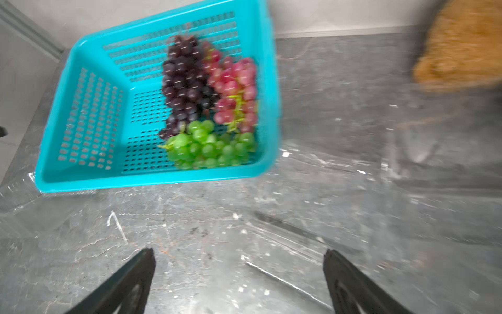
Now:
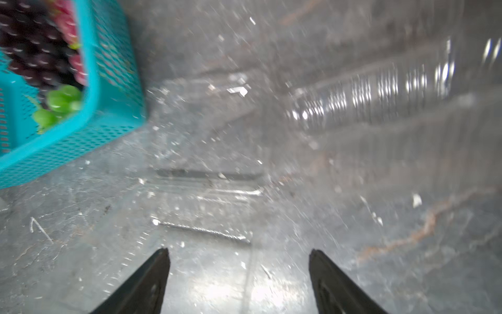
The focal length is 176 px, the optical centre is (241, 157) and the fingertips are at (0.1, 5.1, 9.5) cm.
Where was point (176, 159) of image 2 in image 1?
[275, 207]
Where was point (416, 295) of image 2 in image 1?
out of view
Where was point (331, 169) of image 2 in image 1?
[435, 271]
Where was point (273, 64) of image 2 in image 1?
[384, 156]
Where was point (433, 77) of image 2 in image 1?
out of view
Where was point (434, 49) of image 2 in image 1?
out of view
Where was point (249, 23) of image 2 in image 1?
[365, 116]
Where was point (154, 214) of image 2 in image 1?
[242, 251]
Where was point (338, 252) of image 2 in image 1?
out of view
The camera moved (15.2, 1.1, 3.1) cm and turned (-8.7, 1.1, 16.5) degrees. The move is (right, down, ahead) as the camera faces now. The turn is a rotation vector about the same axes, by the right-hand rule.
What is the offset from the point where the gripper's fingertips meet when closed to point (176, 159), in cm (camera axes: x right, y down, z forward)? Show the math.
Same point in image 1: (275, 207)
Lens distortion: small
With the camera's turn undone = (275, 207) rotated by (8.7, -1.1, -16.5) degrees = (279, 169)
Shift in x = 279 - 176 = 103 px
Pixels from centre = 279 - 241 = 38 px
Depth = (focal length * move right - pixels from centre * move ahead) / shift = (176 * 15.2 - 38 * 3.1) / 103 = (2675.2 - 117.8) / 103 = 2557.4 / 103 = 24.8 cm
Right of the camera = (x - centre x) * depth / focal length = (176 - 241) * 24.8 / 176 = -9.2 cm
Down from the camera = (y - centre y) * depth / focal length = (159 - 157) * 24.8 / 176 = 0.3 cm
Offset = (right, down, depth) - fingertips = (-9.2, 0.3, 24.8) - (0.1, 5.1, 9.5) = (-9.3, -4.8, 15.3) cm
Is that point where the fingertips would close? no
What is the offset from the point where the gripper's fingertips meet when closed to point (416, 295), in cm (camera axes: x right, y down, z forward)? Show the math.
Same point in image 1: out of view, so can't triangulate
Estimated depth: about 17.4 cm
Right of the camera: about 17.3 cm
Down from the camera: about 12.7 cm
Offset = (right, down, depth) - fingertips = (17.3, 12.7, 17.4) - (0.1, 5.1, 9.5) = (17.2, 7.6, 7.9) cm
Is that point where the fingertips would close? no
